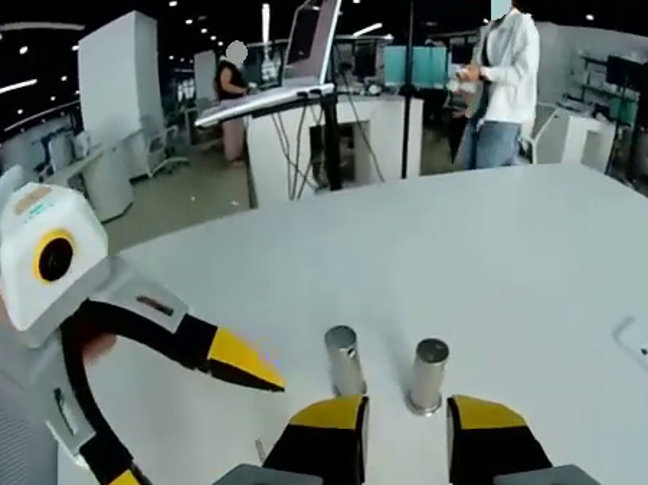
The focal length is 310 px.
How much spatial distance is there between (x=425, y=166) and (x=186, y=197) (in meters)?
2.327

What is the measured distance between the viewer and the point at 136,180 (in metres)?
3.820

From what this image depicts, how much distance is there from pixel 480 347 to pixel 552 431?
0.097 metres

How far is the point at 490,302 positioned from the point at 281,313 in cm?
20.6

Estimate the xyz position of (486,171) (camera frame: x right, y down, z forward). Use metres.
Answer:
(0.341, -0.159, 0.578)

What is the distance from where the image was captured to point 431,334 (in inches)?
9.59

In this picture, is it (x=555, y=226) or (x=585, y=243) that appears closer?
(x=585, y=243)

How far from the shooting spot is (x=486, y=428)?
0.061m

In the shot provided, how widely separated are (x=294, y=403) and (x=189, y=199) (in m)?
2.918

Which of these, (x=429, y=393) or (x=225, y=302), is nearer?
(x=429, y=393)

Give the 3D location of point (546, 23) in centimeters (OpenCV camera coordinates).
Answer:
(374.1, -428.6, 341.5)

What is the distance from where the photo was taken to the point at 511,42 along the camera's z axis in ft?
2.926

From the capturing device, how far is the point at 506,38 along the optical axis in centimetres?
90.9

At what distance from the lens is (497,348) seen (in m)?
0.215

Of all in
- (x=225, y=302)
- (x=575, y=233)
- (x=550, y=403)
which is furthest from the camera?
(x=575, y=233)

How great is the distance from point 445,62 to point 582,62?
448.9 cm

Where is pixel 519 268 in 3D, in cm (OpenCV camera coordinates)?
(22.4, 2.8, 30.0)

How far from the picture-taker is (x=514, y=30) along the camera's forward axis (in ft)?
2.811

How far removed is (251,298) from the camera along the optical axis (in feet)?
1.032

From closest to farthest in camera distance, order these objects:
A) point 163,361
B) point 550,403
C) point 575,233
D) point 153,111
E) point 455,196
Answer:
point 550,403
point 163,361
point 575,233
point 455,196
point 153,111

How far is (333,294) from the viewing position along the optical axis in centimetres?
30.7

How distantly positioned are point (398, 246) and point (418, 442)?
0.242 m
